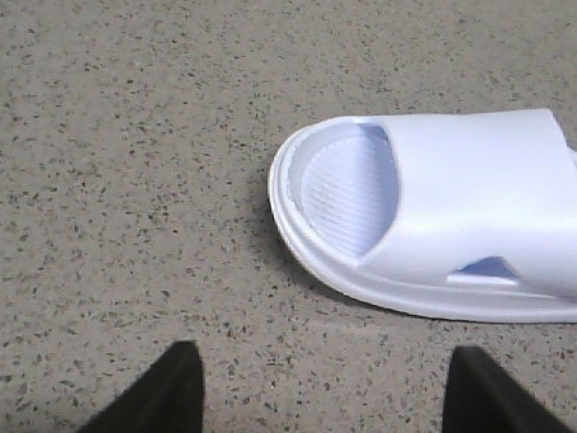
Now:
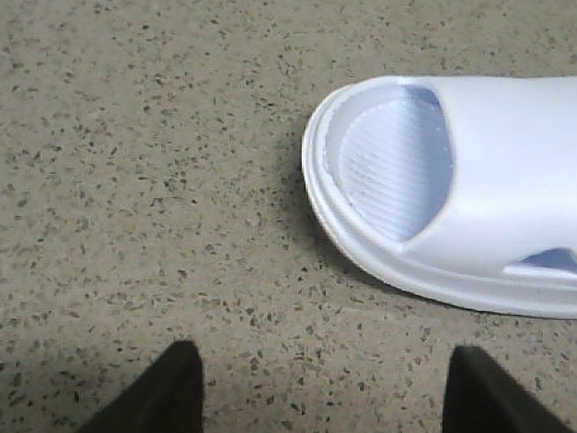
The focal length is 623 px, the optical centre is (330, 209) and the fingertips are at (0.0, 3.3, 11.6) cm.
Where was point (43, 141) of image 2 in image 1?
[41, 183]
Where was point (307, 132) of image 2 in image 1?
[273, 167]
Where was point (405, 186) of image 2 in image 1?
[361, 210]
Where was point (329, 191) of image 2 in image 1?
[292, 215]
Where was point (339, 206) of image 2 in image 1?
[301, 228]
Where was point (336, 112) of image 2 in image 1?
[297, 149]
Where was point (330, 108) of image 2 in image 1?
[292, 145]
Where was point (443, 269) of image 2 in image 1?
[395, 280]
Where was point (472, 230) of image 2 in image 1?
[417, 244]
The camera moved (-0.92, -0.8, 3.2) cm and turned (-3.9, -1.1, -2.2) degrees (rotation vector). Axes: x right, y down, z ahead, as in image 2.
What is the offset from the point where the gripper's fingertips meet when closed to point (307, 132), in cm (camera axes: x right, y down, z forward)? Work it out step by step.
In image 1: (273, 167)
Lens distortion: small
Without the rotation = (273, 167) rotated by (3.9, 1.1, 2.2) degrees = (287, 122)
Parallax in x = 287 − 307 = -20 px
Pixels from centre = 287 − 330 = -43 px
Depth = (focal length × move right − pixels from centre × move ahead) / parallax = (623 × (-0.92) − (-43) × 3.2) / (-20) = (-573.16 − (-137.6)) / (-20) = -435.56 / (-20) = 21.8 cm
Right of the camera = (x − centre x) × depth / focal length = (307 − 330) × 21.8 / 623 = -0.8 cm
Down from the camera = (y − centre y) × depth / focal length = (132 − 209) × 21.8 / 623 = -2.7 cm
Offset = (right, down, depth) − fingertips = (-0.8, -2.7, 21.8) − (0.0, 3.3, 11.6) = (-0.8, -6.0, 10.2) cm
Between the fingers? no
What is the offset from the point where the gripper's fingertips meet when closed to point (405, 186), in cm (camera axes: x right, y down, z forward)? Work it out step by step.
In image 1: (361, 210)
Lens distortion: small
Without the rotation = (361, 210) rotated by (3.9, 1.1, 2.2) degrees = (374, 169)
Parallax in x = 374 − 405 = -31 px
Pixels from centre = 374 − 330 = 44 px
Depth = (focal length × move right − pixels from centre × move ahead) / parallax = (623 × (-0.92) − 44 × 3.2) / (-31) = (-573.16 − 140.8) / (-31) = -713.96 / (-31) = 23.0 cm
Right of the camera = (x − centre x) × depth / focal length = (405 − 330) × 23.0 / 623 = 2.8 cm
Down from the camera = (y − centre y) × depth / focal length = (186 − 209) × 23.0 / 623 = -0.8 cm
Offset = (right, down, depth) − fingertips = (2.8, -0.8, 23.0) − (0.0, 3.3, 11.6) = (2.8, -4.1, 11.4) cm
Between the fingers? no
